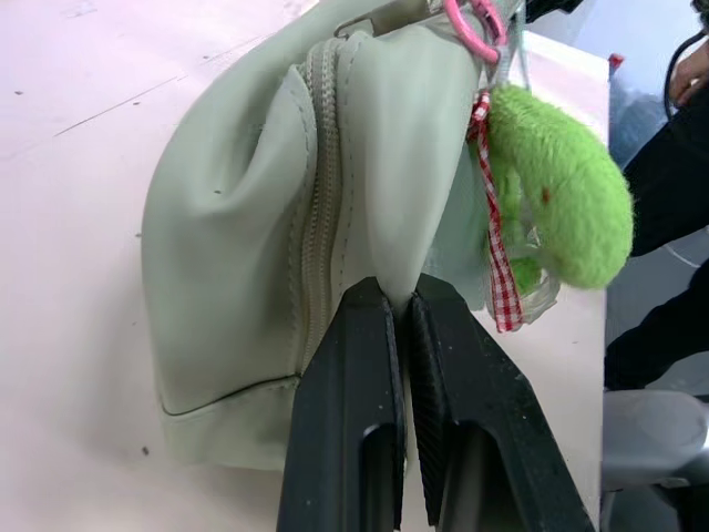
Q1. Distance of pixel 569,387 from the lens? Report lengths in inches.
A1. 9.7 in

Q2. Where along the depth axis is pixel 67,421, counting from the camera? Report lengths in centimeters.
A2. 17.6 cm

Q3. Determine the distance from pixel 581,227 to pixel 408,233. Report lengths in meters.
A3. 0.036 m

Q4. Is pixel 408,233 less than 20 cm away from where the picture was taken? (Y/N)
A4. Y

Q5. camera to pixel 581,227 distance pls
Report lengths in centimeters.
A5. 8.9 cm

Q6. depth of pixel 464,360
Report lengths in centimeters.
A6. 6.5 cm

